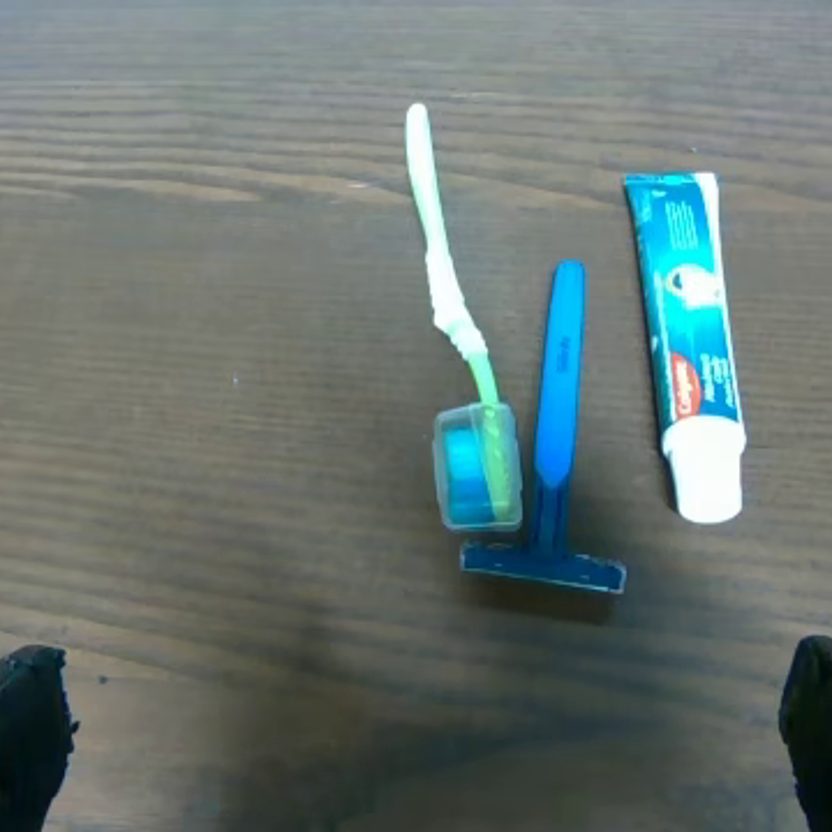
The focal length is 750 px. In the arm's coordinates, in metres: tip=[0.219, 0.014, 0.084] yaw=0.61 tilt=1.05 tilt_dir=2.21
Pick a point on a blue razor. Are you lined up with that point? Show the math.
Blue razor: at (546, 565)
Spot straight below the gripper: (419, 792)
Gap right in the image ≈ 0.032 m
Gap up in the image ≈ 0.053 m
Image right, in the arm's axes = (cos(yaw), sin(yaw)) = (cos(0.61), sin(0.61)) = (0.820, 0.573)
Image up, in the arm's axes = (-sin(yaw), cos(yaw)) = (-0.573, 0.820)
Move = gap right × image right + gap up × image up = 0.032 × (0.820, 0.573) + 0.053 × (-0.573, 0.820) = (-0.004, 0.062) m
Goal = tip + move = (0.219, 0.014) + (-0.004, 0.062) = (0.215, 0.076) m
Distance to move = √((-0.004)² + 0.062²) = 0.062 m
Lined up (within 0.02 m)? 0.062 ≥ 0.02, so no
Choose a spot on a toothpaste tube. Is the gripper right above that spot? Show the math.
Toothpaste tube: at (673, 197)
Spot straight below the gripper: (419, 792)
Gap right in the image ≈ 0.086 m
Gap up in the image ≈ 0.181 m
Image right, in the arm's axes = (cos(yaw), sin(yaw)) = (cos(0.61), sin(0.61)) = (0.820, 0.573)
Image up, in the arm's axes = (-sin(yaw), cos(yaw)) = (-0.573, 0.820)
Move = gap right × image right + gap up × image up = 0.086 × (0.820, 0.573) + 0.181 × (-0.573, 0.820) = (-0.033, 0.198) m
Goal = tip + move = (0.219, 0.014) + (-0.033, 0.198) = (0.186, 0.212) m
Distance to move = √((-0.033)² + 0.198²) = 0.201 m
Lined up (within 0.02 m)? 0.201 ≥ 0.02, so no
